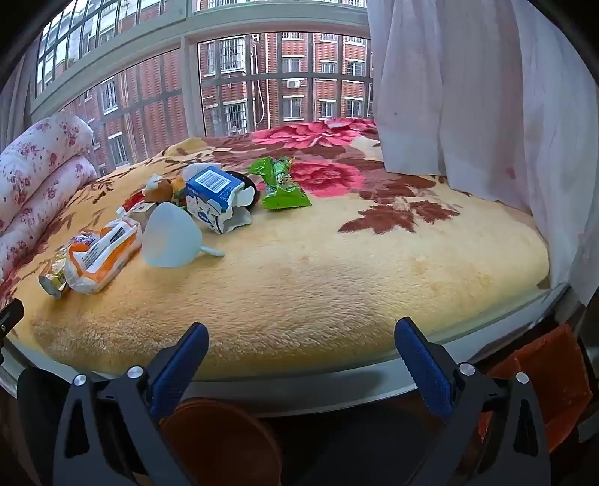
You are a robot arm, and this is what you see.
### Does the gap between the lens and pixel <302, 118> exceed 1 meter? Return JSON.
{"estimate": false}

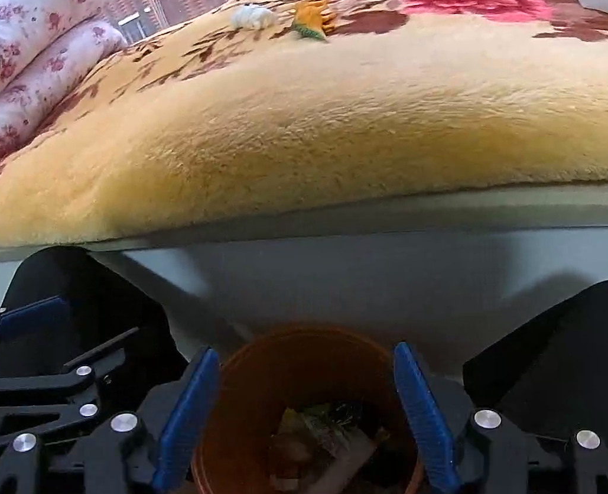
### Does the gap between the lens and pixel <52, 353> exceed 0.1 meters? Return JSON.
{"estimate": true}

